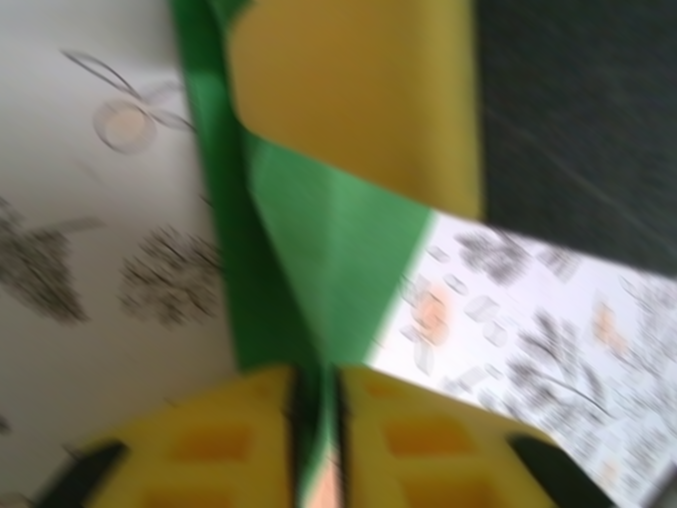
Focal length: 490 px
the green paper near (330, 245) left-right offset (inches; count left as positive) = -0.1
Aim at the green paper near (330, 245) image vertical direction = up
